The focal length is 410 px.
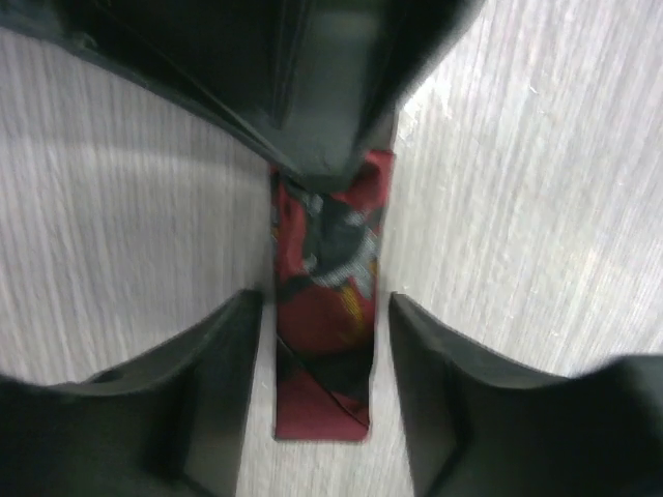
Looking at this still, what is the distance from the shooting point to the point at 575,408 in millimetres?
43

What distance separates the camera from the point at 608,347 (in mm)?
184

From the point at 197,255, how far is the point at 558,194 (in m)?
0.136

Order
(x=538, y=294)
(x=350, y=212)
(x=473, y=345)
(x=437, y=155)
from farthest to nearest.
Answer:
1. (x=538, y=294)
2. (x=437, y=155)
3. (x=350, y=212)
4. (x=473, y=345)

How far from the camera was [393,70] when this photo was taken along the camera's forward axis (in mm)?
77

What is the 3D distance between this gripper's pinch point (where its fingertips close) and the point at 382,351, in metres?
0.040

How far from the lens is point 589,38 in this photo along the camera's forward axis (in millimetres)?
132

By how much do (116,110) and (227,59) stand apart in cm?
6.8

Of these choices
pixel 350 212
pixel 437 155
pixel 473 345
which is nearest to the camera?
pixel 473 345

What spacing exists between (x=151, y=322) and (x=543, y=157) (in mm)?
157

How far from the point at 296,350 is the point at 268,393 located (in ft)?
0.191

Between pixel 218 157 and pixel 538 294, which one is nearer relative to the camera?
pixel 218 157

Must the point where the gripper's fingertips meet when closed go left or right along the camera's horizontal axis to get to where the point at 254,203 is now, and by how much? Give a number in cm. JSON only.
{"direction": "left", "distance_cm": 2.4}

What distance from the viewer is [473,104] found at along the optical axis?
0.136 metres

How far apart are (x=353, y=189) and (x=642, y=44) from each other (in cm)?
11.2

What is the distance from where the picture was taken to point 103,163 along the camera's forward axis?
0.426 ft

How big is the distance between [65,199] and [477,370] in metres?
0.134

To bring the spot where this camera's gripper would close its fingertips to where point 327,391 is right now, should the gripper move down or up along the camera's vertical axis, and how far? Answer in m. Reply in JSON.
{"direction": "down", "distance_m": 0.026}

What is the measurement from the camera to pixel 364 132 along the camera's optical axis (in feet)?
0.308

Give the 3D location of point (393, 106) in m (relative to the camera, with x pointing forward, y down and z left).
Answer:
(0.084, -0.030, -0.013)

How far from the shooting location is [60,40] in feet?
0.192

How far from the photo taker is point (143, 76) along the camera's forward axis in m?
0.070

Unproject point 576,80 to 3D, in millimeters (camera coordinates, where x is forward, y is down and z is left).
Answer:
(137, -58, -83)

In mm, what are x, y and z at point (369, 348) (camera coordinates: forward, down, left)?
(127, 31, -11)

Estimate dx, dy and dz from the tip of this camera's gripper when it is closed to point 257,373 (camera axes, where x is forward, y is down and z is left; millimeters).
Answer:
(18, 32, 28)

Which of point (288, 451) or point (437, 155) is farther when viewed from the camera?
point (288, 451)

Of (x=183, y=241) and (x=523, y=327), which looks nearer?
(x=183, y=241)
